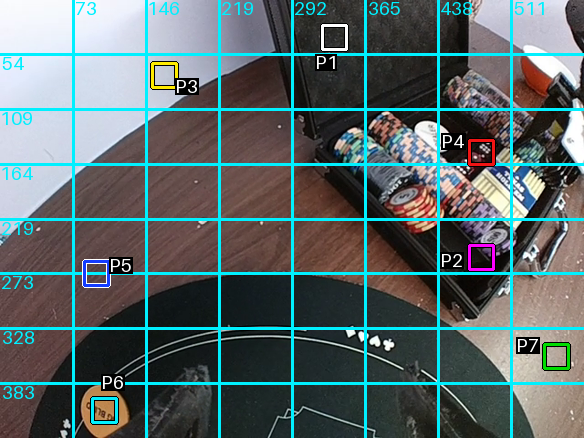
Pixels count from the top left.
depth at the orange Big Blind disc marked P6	18.6 centimeters
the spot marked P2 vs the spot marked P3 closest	The spot marked P2
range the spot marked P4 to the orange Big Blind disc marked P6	44.5 centimeters
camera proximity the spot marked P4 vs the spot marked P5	The spot marked P5
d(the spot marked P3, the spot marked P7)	53.8 centimeters
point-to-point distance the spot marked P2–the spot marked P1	23.2 centimeters
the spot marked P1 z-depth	23.3 centimeters
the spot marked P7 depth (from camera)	21.1 centimeters
